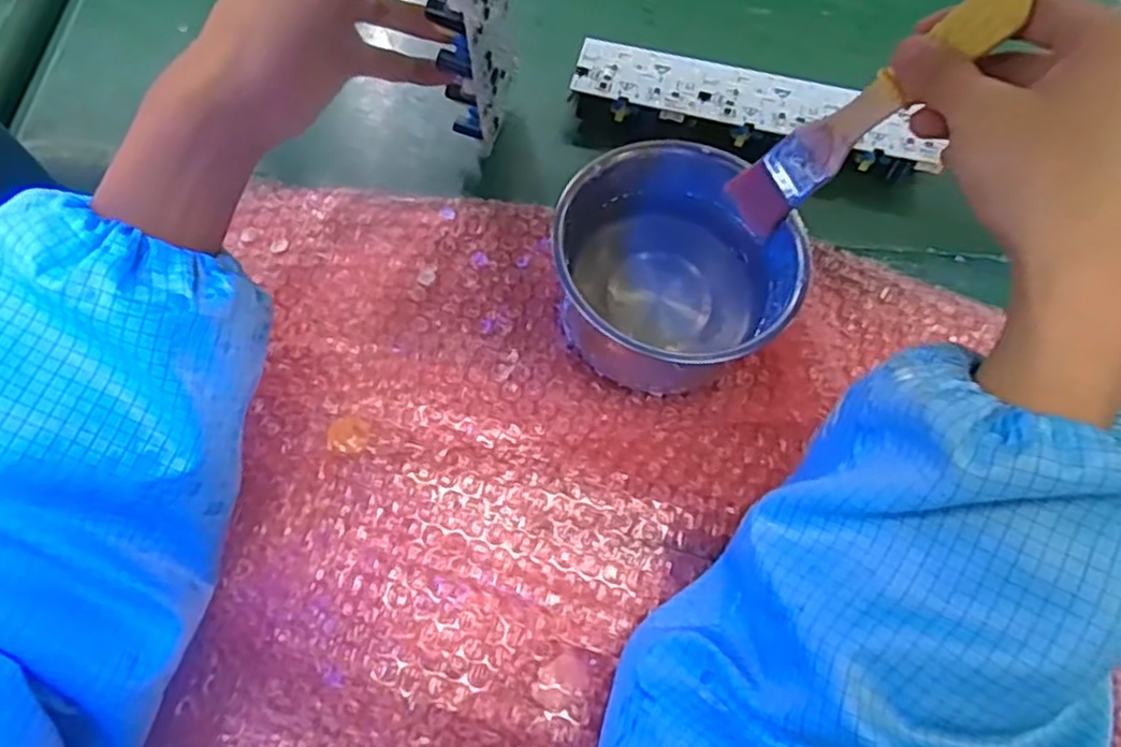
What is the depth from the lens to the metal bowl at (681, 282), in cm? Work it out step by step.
Opposite edges: (554, 267), (811, 267)
Actual size parallel to the image plane ≈ 13.5 cm
Size in pixels = 811 - 554 = 257 px
Focal length ≈ 740 px
Depth = focal length × actual size / size in pixels = 740 × 13.5 / 257 = 38.9 cm
